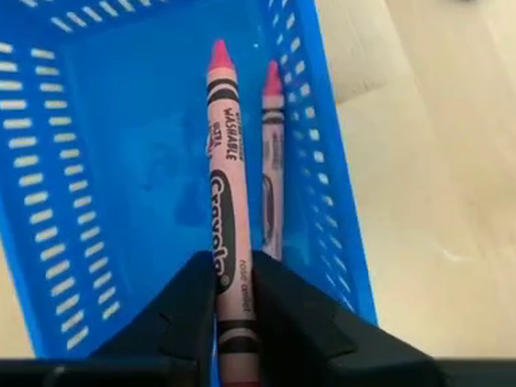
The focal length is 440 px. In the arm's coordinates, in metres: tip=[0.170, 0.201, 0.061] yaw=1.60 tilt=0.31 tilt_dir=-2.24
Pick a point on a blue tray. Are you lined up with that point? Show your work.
Blue tray: pixel (77, 176)
Where the gripper would land: (236, 266)
Gap right in the image: about -0.077 m
Gap up in the image: about 0.012 m
Image right, in the arm's axes = (cos(yaw), sin(yaw)) = (cos(1.60), sin(1.60)) = (-0.029, 1.000)
Image up, in the arm's axes = (-sin(yaw), cos(yaw)) = (-1.000, -0.029)
Move = gap right * image right + gap up * image up = -0.077 * (-0.029, 1.000) + 0.012 * (-1.000, -0.029) = (-0.010, -0.077) m
Target = tip + move = (0.170, 0.201) + (-0.010, -0.077) = (0.160, 0.124) m
Distance to move = sqrt((-0.010)^2 + (-0.077)^2) = 0.078 m
Lined up (within 0.02 m)? 0.078 >= 0.02, so no
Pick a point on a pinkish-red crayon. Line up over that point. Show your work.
Pinkish-red crayon: pixel (223, 149)
Where the gripper would land: (236, 266)
Gap right in the image: about -0.003 m
Gap up in the image: about 0.028 m
Image right, in the arm's axes = (cos(yaw), sin(yaw)) = (cos(1.60), sin(1.60)) = (-0.029, 1.000)
Image up, in the arm's axes = (-sin(yaw), cos(yaw)) = (-1.000, -0.029)
Move = gap right * image right + gap up * image up = -0.003 * (-0.029, 1.000) + 0.028 * (-1.000, -0.029) = (-0.028, -0.004) m
Target = tip + move = (0.170, 0.201) + (-0.028, -0.004) = (0.142, 0.197) m
Distance to move = sqrt((-0.028)^2 + (-0.004)^2) = 0.028 m
Lined up before moving (within 0.02 m)? 0.028 >= 0.02, so no
